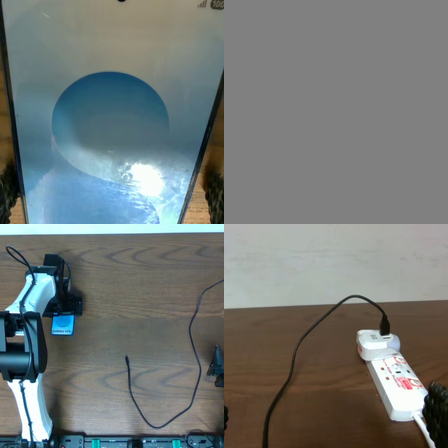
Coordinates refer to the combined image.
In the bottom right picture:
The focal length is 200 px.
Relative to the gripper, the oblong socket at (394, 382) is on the right.
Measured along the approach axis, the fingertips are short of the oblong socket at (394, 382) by 17.3 centimeters.
